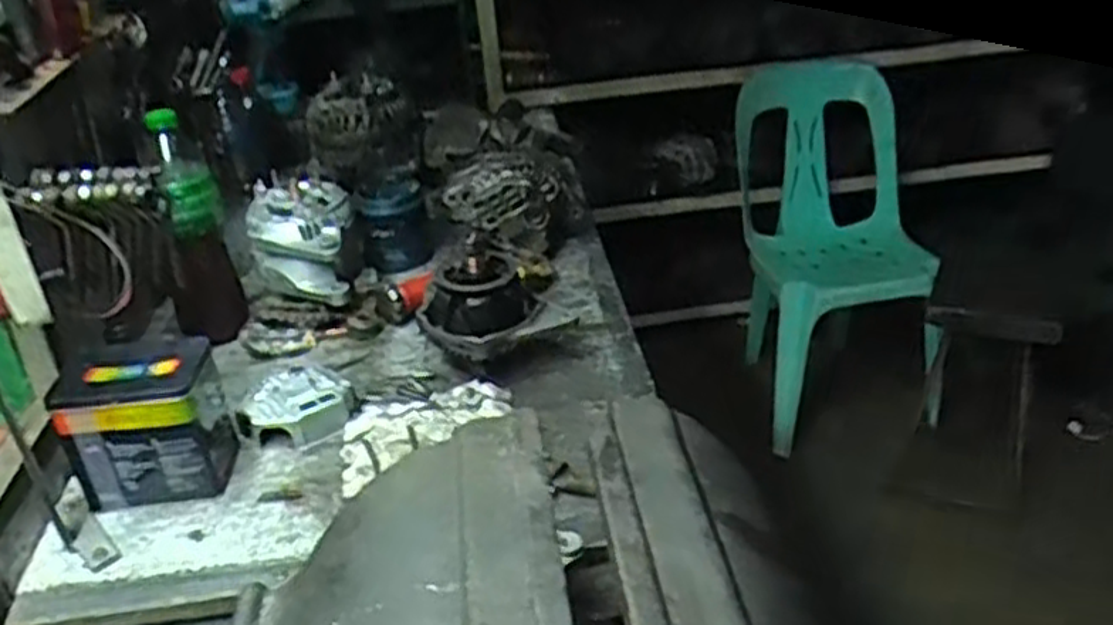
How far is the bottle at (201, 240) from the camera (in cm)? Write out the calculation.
Endpoints: (162, 106), (221, 344)
Actual span ≈ 27.2 cm
Span in the image = sqrt((221 - 162)^2 + (344 - 106)^2) = 245 px
Focal length ≈ 930 px
Distance from the camera = focal length * actual span / span in the image = 930 * 27.2 / 245 = 103.2 cm
